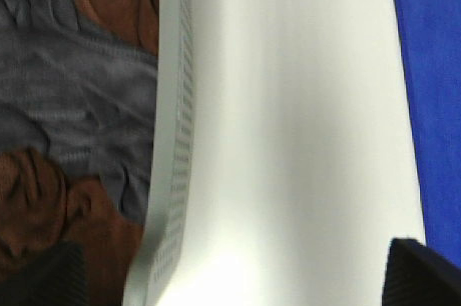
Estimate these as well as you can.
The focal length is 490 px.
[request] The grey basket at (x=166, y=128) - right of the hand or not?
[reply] Nope.
